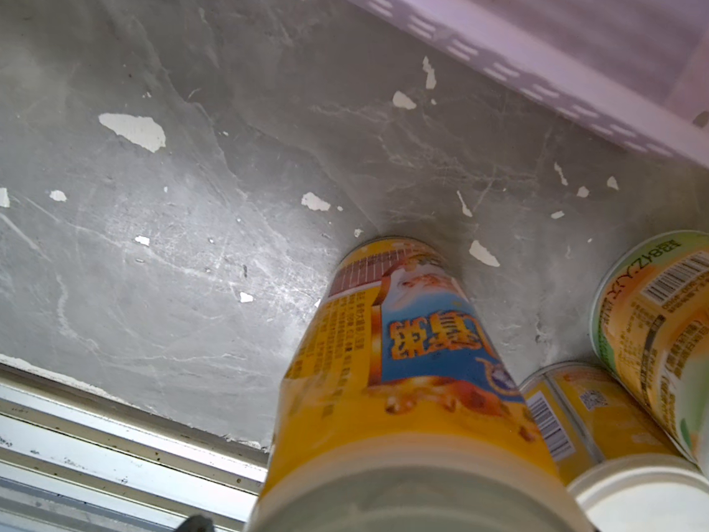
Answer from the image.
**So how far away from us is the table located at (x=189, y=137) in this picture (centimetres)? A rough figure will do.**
The table located at (x=189, y=137) sits about 19 cm away.

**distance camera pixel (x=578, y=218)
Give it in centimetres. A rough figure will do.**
That's 19 cm.

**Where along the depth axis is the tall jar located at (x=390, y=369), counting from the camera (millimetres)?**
88 mm.

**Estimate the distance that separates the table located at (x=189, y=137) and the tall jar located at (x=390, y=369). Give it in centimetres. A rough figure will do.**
That's roughly 14 cm.

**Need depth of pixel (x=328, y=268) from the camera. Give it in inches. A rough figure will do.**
Roughly 8 in.

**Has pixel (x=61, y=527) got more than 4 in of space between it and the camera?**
Yes.

